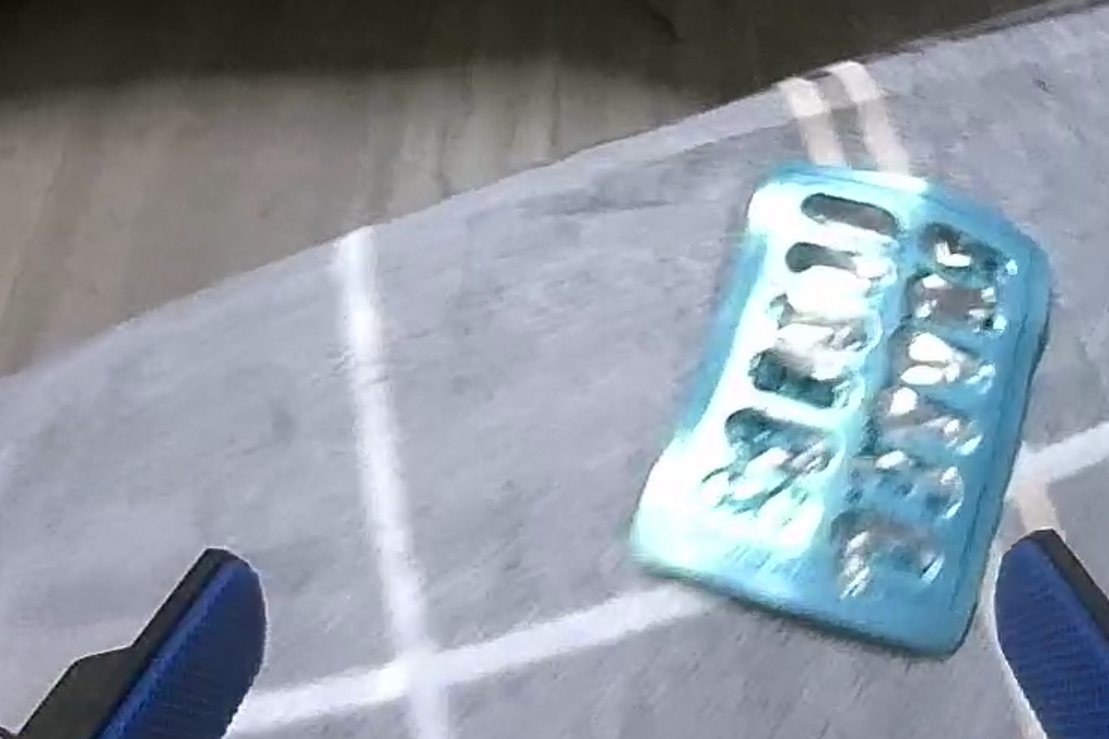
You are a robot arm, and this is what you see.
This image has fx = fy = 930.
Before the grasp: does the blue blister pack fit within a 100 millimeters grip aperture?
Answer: Yes.
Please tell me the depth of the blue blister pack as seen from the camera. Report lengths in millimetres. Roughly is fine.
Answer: Approx. 176 millimeters.
